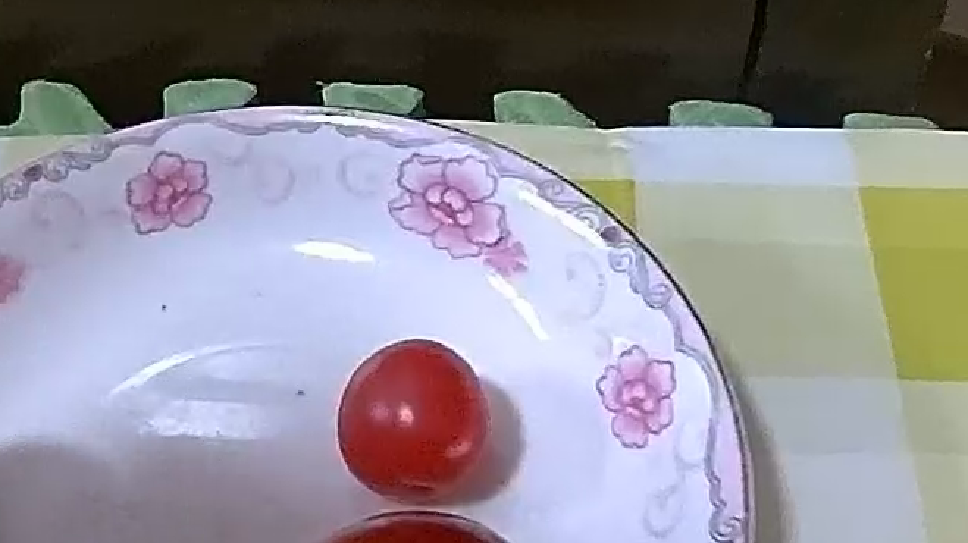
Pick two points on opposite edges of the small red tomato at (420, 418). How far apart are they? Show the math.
True size ≈ 2.8 cm
Edges: (338, 418), (488, 418)
Size in pixels = 488 - 338 = 150 px
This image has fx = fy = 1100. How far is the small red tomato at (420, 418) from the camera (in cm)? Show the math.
Distance from the camera = focal length * true size / size in pixels = 1100 * 2.8 / 150 = 20.5 cm
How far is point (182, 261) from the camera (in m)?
0.243
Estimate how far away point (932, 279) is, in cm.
23.6
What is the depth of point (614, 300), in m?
0.207
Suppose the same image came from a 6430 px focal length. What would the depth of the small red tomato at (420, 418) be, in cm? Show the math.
Distance from the camera = focal length * true size / size in pixels = 6430 * 2.8 / 150 = 120.0 cm
